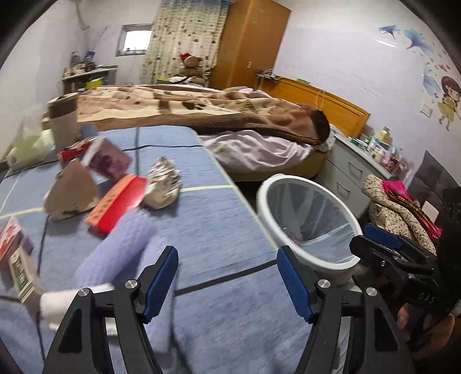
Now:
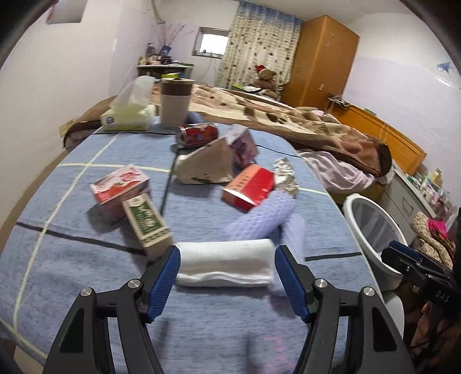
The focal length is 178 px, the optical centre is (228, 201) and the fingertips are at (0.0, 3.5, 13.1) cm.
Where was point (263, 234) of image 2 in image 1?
[109, 276]
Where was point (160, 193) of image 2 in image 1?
[39, 237]
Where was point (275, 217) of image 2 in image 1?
[121, 251]
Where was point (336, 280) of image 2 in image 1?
[233, 311]
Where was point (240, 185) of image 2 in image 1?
[102, 210]
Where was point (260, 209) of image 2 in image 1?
[105, 244]
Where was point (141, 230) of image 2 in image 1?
[18, 287]
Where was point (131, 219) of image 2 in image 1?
[13, 277]
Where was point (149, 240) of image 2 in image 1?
[23, 296]
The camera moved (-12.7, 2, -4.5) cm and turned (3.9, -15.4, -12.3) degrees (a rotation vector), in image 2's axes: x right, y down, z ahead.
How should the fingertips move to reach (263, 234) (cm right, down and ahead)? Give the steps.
Same point in image 1: (109, 276)
Lens distortion: too large to triangulate
Depth ≈ 20.0 cm
Right of the camera = (x - centre x) * depth / focal length = (263 - 228) * 20.0 / 178 = 3.9 cm
Down from the camera = (y - centre y) * depth / focal length = (234 - 201) * 20.0 / 178 = 3.7 cm
From the fingertips = (right, down, depth) - fingertips = (3.9, 3.7, 20.0) - (0.0, 3.5, 13.1) = (3.9, 0.2, 6.9) cm
Would closing now pinch that exact spot? no
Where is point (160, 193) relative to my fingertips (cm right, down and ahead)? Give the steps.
Same point in image 1: (39, 237)
Lens distortion: too large to triangulate
Depth ≈ 24.2 cm
Right of the camera ≈ -9.9 cm
Down from the camera ≈ -1.2 cm
From the fingertips = (right, down, depth) - fingertips = (-9.9, -1.2, 24.2) - (0.0, 3.5, 13.1) = (-9.9, -4.7, 11.1) cm
Would closing now pinch that exact spot? no
